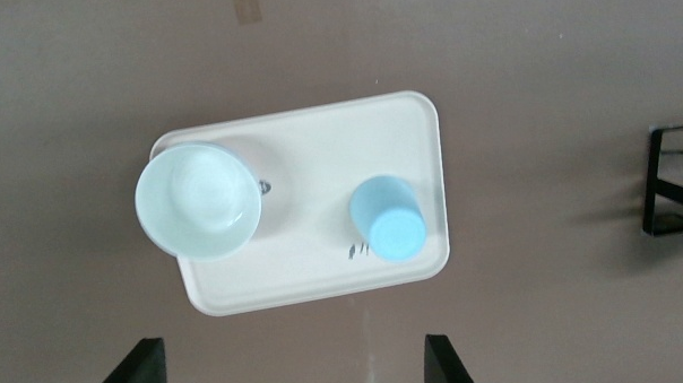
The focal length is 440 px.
[request] If the image gets a direction arrow showing which way the light blue cup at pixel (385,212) must move to reach the gripper, does it point right or left?
[reply] left
[request] If this photo were mirrored horizontally, on which side of the light blue cup would the gripper appear, right or left?
[reply] right
